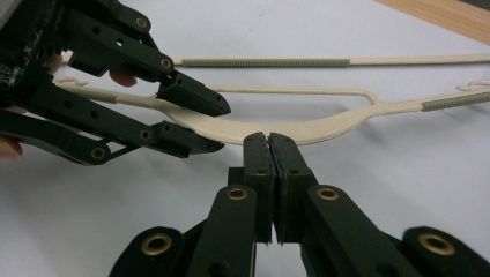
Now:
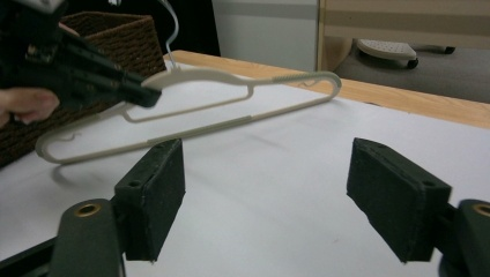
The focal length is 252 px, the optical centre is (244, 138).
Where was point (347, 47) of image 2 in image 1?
out of view
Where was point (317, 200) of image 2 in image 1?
[403, 209]
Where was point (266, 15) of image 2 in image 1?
out of view
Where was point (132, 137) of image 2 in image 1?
hidden
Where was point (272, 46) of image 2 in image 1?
out of view
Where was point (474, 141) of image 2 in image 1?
out of view
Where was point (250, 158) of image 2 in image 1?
[298, 115]
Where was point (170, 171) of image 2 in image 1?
on the gripper
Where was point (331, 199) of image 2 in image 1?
[426, 211]
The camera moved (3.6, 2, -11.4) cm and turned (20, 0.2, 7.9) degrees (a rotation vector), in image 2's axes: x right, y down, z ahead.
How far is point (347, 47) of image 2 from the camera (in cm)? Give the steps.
In image 1: out of view, so can't triangulate
Depth by eye: about 180.8 cm
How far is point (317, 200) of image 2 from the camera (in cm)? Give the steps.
In image 1: (403, 209)
Lens distortion: small
Without the rotation = (403, 209) rotated by (-20, -0.2, -7.9) degrees = (444, 290)
Disparity in x = 444 - 317 = 127 px
Pixels from centre = 444 - 244 = 200 px
Depth = (focal length * move right - pixels from centre * move ahead) / disparity = (252 * 3.6 - 200 * (-11.4)) / 127 = (907.2 - (-2280)) / 127 = 3187.2 / 127 = 25.1 cm
